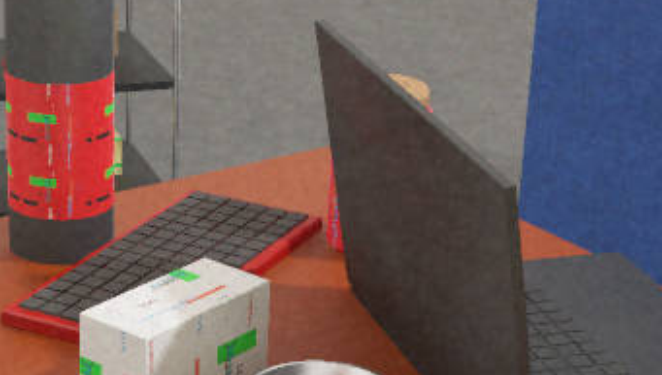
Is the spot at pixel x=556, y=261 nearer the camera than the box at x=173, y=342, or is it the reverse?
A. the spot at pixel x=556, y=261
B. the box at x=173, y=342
B. the box at x=173, y=342

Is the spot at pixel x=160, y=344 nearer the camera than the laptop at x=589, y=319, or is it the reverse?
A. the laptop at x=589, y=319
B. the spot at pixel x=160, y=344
B. the spot at pixel x=160, y=344

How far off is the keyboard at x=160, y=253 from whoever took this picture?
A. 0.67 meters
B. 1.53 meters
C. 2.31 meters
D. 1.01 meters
B. 1.53 meters

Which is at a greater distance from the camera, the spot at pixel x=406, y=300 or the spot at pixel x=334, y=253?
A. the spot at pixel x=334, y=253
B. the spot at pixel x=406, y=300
A. the spot at pixel x=334, y=253

